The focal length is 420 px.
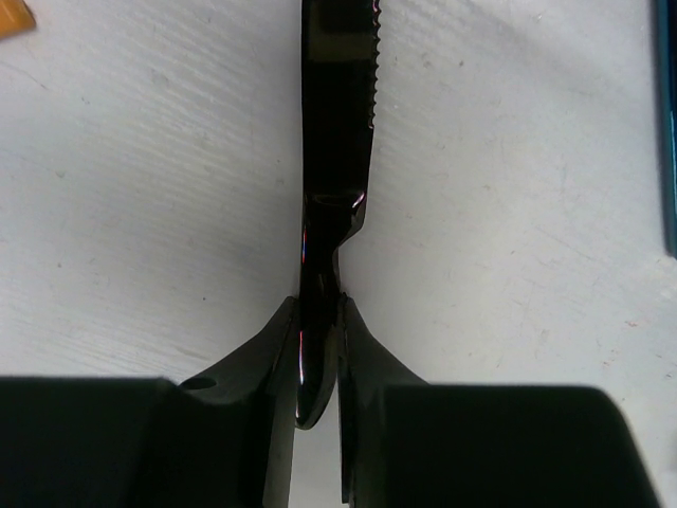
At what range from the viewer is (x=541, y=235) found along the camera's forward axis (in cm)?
13.5

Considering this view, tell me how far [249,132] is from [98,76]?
0.040 m

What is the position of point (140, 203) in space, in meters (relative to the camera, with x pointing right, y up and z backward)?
(-0.061, 0.017, -0.126)

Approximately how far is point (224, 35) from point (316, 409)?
0.448 ft

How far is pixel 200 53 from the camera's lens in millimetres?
103

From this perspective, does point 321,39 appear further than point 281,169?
No

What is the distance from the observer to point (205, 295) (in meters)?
0.146

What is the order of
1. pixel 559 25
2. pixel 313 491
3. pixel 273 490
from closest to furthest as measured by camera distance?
pixel 273 490
pixel 559 25
pixel 313 491

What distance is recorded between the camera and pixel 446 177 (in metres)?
0.123

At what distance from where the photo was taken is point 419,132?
11.5 centimetres

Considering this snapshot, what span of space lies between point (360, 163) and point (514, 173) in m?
0.047

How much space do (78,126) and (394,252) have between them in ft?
0.325

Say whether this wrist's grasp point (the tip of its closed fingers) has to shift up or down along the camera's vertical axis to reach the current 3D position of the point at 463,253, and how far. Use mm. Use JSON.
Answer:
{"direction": "up", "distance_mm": 19}

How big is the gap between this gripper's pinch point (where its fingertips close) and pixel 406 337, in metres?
0.036

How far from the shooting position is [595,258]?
14.0 cm

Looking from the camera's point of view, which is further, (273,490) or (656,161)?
(656,161)

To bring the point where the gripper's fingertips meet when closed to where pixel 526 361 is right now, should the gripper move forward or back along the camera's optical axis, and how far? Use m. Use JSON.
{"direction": "forward", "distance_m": 0.019}

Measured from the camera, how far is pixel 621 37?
4.05 inches

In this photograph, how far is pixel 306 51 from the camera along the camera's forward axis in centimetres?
10.0

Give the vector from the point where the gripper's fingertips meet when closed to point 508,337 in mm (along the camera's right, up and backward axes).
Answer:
(72, -13, -11)

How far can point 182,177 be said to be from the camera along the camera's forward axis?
12.1 centimetres

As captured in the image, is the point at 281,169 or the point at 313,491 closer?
the point at 281,169

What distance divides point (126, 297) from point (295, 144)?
0.274 feet

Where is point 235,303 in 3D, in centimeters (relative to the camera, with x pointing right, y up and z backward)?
(-3.7, -1.5, -14.8)

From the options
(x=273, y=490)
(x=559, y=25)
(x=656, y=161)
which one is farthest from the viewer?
(x=656, y=161)

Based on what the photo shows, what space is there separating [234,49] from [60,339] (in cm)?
12.7

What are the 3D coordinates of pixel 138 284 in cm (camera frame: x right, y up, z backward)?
(-7.0, -0.8, -14.3)
